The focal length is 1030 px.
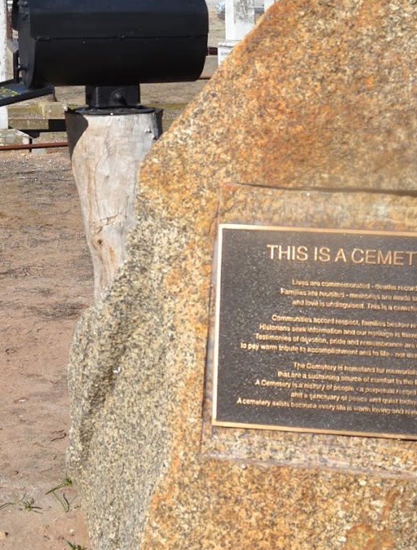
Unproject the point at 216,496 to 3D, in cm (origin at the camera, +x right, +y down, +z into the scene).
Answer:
(2, 56, 262)

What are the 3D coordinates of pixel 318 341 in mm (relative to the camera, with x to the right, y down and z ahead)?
(279, 167, 2620)

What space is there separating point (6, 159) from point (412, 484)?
8.69 metres

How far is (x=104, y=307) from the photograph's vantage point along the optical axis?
2869 millimetres

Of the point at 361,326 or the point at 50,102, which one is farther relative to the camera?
the point at 50,102

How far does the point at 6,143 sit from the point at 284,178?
8741 mm

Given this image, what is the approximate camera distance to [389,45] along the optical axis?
2.52 meters

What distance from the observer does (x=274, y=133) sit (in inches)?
102

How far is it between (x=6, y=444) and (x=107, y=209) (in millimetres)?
1304

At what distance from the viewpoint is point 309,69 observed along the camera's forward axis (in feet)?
8.41

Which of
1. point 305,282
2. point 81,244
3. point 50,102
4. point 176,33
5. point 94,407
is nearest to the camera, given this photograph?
point 305,282

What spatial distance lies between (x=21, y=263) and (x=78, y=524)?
341cm

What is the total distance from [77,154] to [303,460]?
1.78 meters

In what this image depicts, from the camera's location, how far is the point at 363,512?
2576 millimetres

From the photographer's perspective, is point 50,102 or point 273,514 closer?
point 273,514

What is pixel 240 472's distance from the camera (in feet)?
8.58

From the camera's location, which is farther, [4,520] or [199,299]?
[4,520]

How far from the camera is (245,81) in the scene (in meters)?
2.59

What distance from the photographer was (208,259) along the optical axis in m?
2.63

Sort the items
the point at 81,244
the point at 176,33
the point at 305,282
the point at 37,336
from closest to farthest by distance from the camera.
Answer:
1. the point at 305,282
2. the point at 176,33
3. the point at 37,336
4. the point at 81,244

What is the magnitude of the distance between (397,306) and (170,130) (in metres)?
0.74

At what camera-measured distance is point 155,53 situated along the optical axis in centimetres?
379

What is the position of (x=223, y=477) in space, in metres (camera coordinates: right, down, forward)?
(0.04, 0.51, 2.62)
